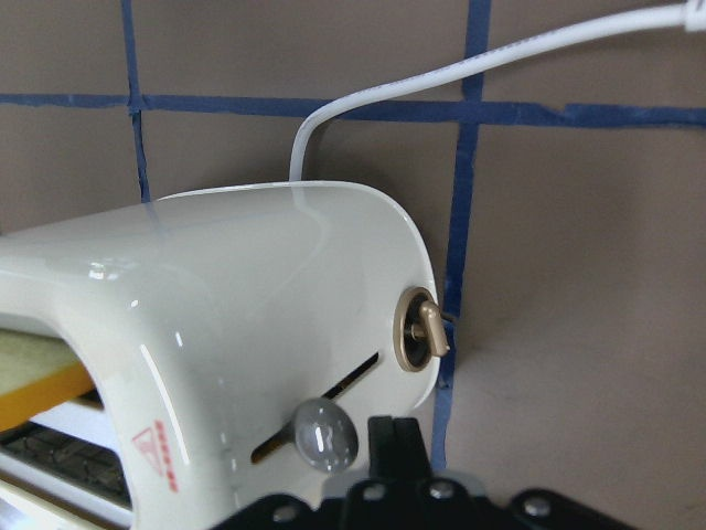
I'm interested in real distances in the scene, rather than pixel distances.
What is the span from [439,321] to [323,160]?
0.378ft

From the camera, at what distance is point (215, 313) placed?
16.1 cm

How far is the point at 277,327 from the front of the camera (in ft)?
0.57

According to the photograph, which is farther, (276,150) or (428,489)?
(276,150)

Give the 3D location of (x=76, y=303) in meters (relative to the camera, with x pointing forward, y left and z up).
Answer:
(0.160, 0.089, -0.013)

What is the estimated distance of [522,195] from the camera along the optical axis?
23.7 cm

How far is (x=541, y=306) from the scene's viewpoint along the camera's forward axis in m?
0.25

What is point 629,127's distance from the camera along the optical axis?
207 mm

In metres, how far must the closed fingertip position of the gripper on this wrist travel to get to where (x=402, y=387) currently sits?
0.07

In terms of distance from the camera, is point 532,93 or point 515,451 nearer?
point 532,93

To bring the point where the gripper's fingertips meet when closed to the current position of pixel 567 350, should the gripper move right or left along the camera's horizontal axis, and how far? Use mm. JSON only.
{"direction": "right", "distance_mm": 89}

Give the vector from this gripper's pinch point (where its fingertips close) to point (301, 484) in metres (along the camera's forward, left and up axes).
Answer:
(0.010, 0.030, -0.014)

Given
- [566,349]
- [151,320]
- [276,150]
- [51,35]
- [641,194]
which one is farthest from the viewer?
[51,35]

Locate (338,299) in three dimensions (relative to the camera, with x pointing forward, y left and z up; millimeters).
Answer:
(197, 8, -15)

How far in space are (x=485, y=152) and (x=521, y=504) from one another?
0.558 ft

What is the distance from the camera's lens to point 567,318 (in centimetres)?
24.1

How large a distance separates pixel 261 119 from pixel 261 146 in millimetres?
16

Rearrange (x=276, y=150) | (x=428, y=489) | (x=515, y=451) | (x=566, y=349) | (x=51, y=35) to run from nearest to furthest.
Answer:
(x=428, y=489) < (x=566, y=349) < (x=515, y=451) < (x=276, y=150) < (x=51, y=35)

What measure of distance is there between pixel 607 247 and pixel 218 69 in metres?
0.24

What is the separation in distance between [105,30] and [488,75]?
0.28 metres

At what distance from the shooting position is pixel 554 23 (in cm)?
21.1

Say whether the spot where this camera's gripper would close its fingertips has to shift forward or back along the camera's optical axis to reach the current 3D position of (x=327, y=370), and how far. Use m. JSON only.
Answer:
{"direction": "forward", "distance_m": 0.025}

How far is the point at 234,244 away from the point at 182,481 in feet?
0.26

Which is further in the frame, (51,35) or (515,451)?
(51,35)

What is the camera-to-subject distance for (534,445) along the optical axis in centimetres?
26.8

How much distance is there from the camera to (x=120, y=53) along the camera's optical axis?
350mm

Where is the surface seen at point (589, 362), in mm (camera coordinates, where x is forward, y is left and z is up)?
(241, -109, -48)
